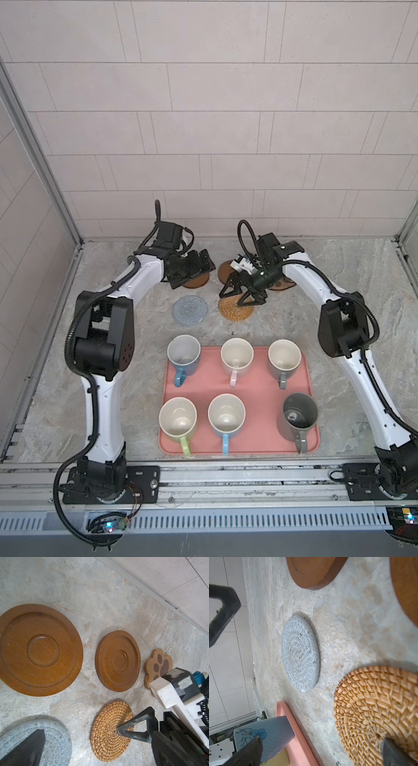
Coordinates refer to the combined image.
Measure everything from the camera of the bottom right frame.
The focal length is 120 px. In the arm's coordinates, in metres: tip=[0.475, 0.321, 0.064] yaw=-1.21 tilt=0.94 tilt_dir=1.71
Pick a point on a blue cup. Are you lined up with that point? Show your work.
Blue cup: pixel (263, 733)
Going straight down, the gripper lands at: (352, 722)
Offset right in the picture ≈ -0.162 m
Offset up in the picture ≈ -0.094 m
Picture right, in the arm's axes = (cos(yaw), sin(yaw)) = (cos(-1.21), sin(-1.21)) = (0.353, -0.936)
Picture up, in the arm's axes = (-sin(yaw), cos(yaw)) = (0.936, 0.353)
Move = offset right × picture right + offset up × picture up = -0.162 × (0.353, -0.936) + (-0.094) × (0.936, 0.353) = (-0.145, 0.118) m
Goal = tip + move = (0.475, 0.321) + (-0.145, 0.118) = (0.330, 0.439) m
Length of the move = √((-0.145)² + 0.118²) = 0.187 m
Lined up (within 0.02 m)? 0.187 ≥ 0.02, so no
